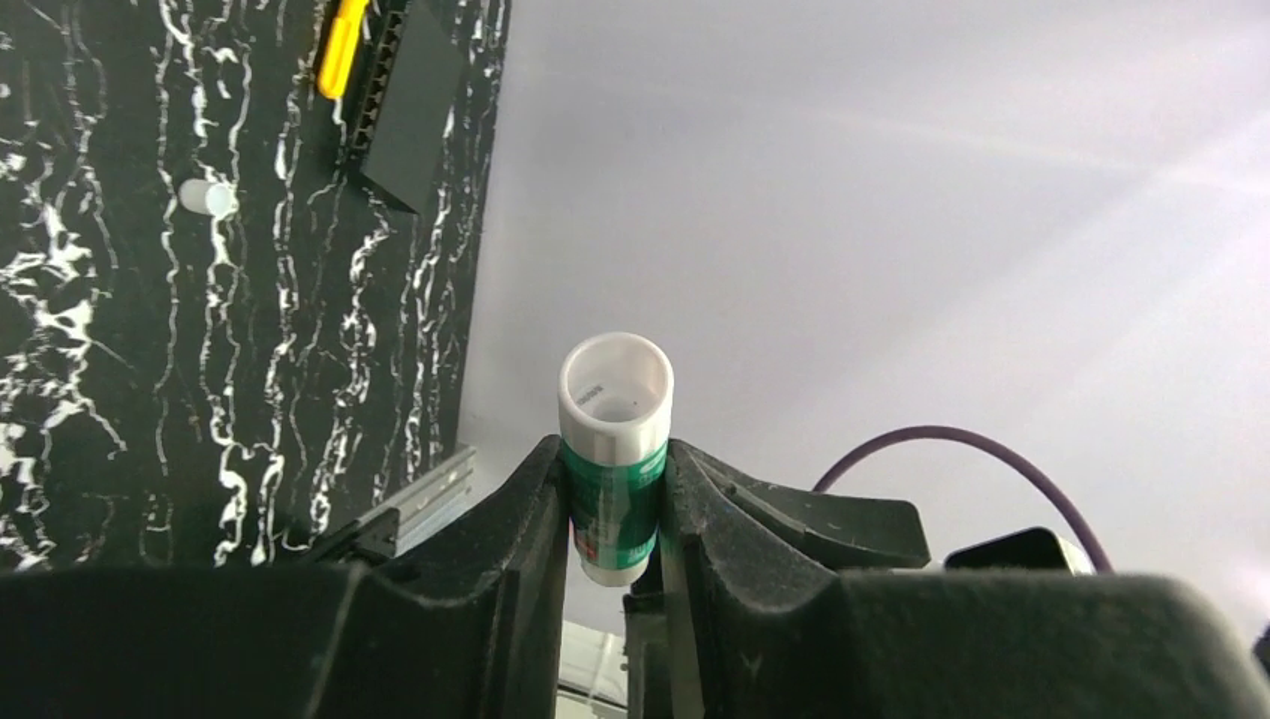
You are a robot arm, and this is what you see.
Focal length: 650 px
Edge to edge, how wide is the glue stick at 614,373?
19 mm

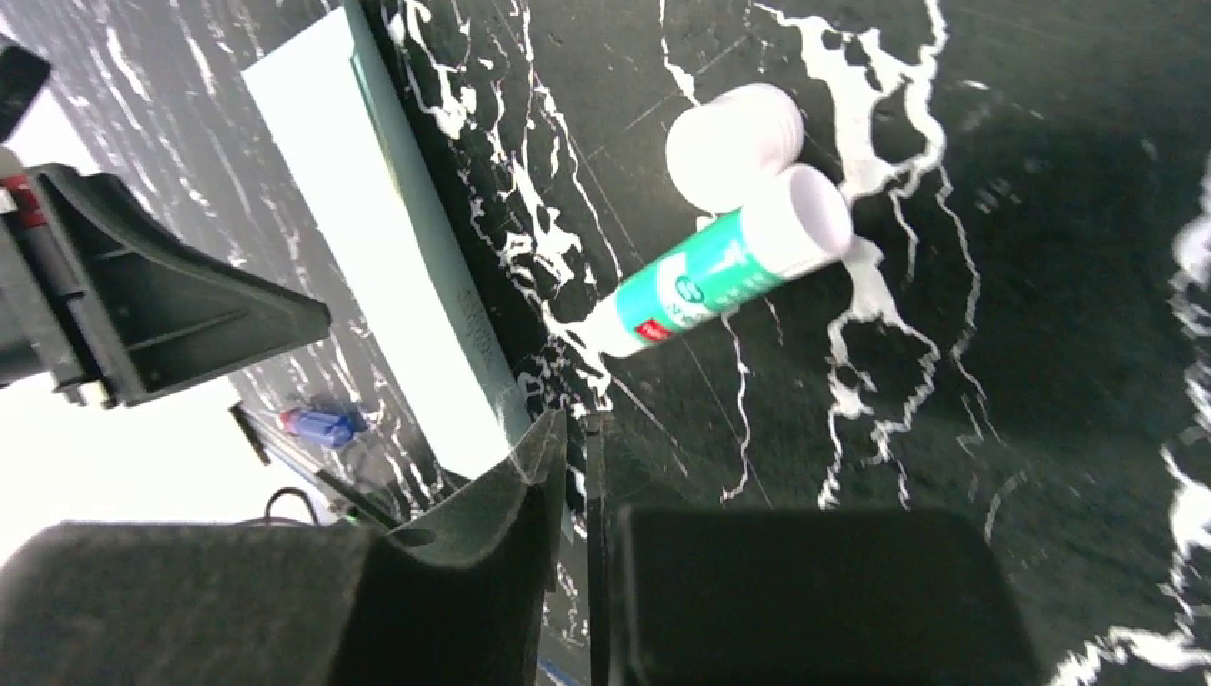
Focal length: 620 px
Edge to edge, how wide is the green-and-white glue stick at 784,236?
18 mm

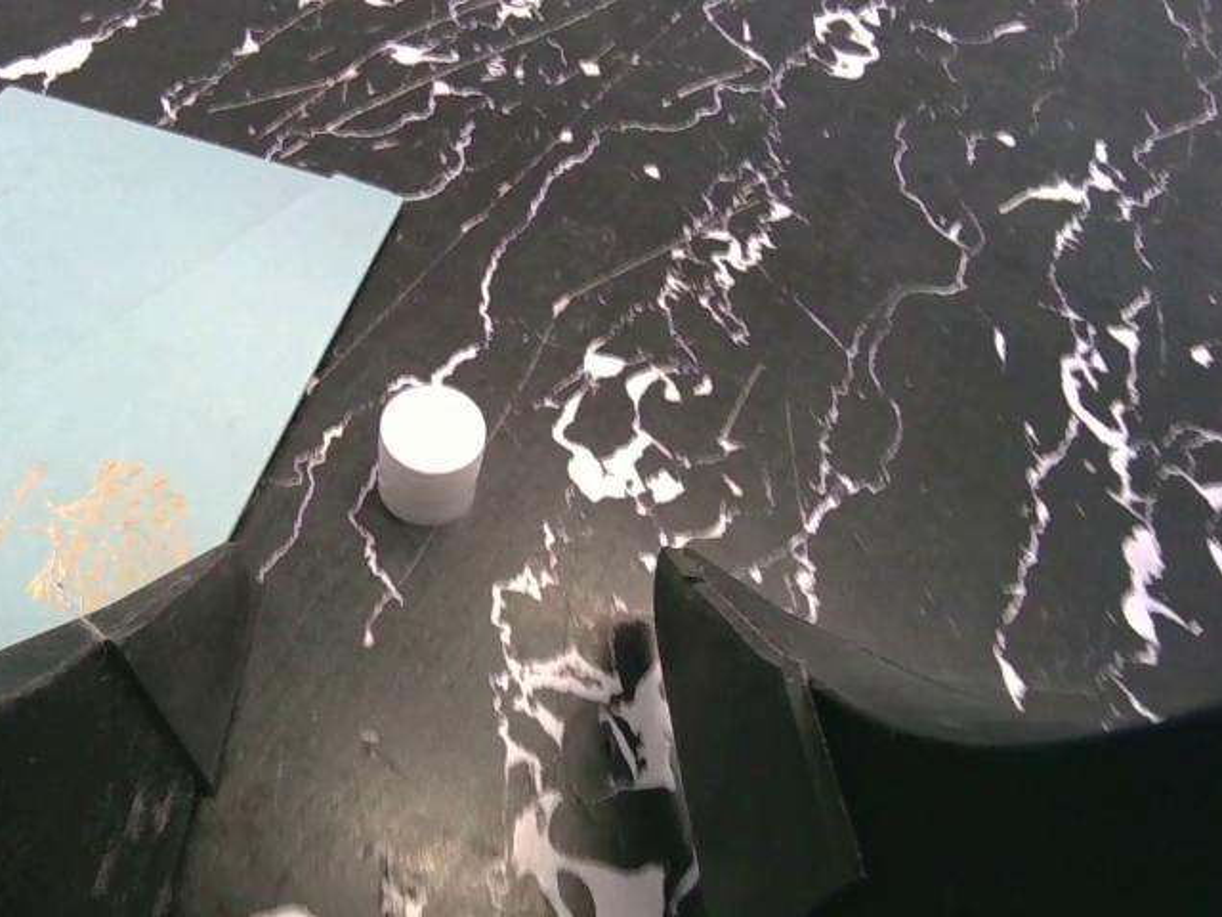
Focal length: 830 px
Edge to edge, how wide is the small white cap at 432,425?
19 mm

